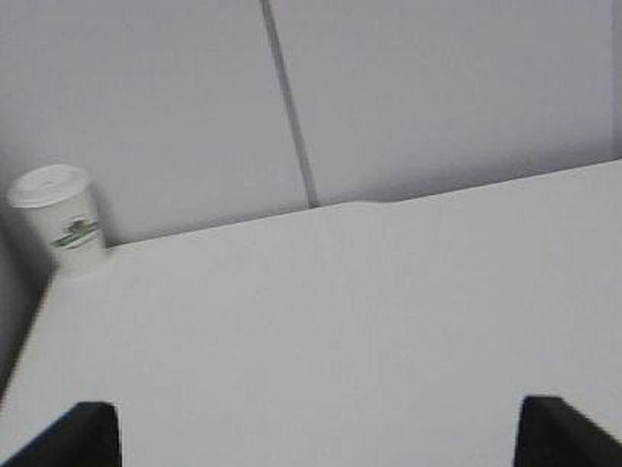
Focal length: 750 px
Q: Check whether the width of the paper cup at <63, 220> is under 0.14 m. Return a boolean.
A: True
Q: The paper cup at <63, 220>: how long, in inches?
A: Best guess, 5.4 in.
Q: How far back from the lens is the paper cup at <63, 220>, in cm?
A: That's 91.2 cm.
